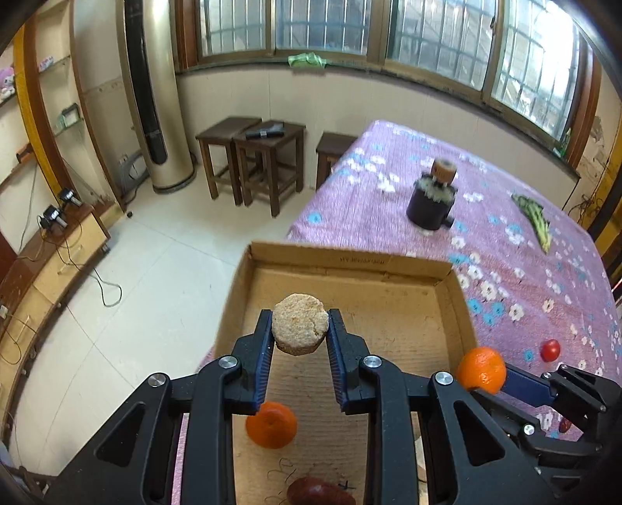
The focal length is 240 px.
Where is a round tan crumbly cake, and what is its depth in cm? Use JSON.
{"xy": [299, 318], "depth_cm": 10.2}
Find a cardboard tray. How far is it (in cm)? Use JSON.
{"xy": [407, 305], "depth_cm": 21.5}
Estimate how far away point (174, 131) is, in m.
1.35
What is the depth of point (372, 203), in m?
0.32
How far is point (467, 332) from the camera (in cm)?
16.9
